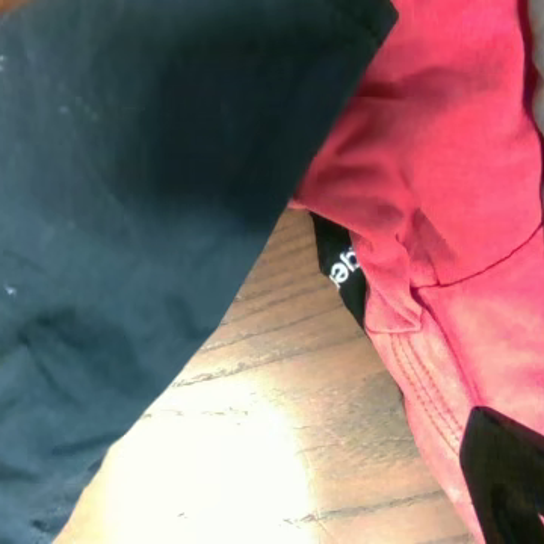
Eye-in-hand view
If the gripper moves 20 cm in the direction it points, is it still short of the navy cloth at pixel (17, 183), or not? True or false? false
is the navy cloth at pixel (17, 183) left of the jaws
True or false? true
